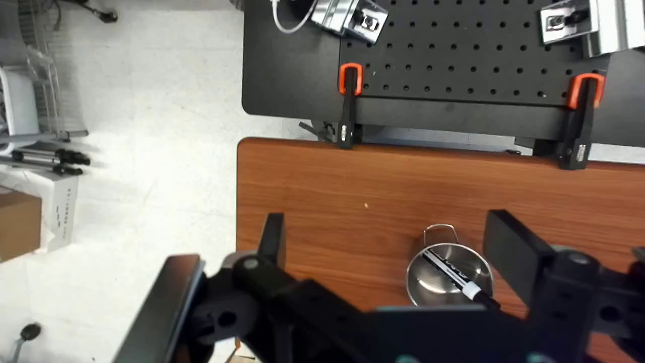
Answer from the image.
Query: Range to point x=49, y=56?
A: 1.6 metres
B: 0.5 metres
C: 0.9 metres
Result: A
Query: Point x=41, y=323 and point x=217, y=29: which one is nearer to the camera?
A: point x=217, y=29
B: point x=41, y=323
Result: A
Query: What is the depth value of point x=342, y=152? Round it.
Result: 0.5 metres
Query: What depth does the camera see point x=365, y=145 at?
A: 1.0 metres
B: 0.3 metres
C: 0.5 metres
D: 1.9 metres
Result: C
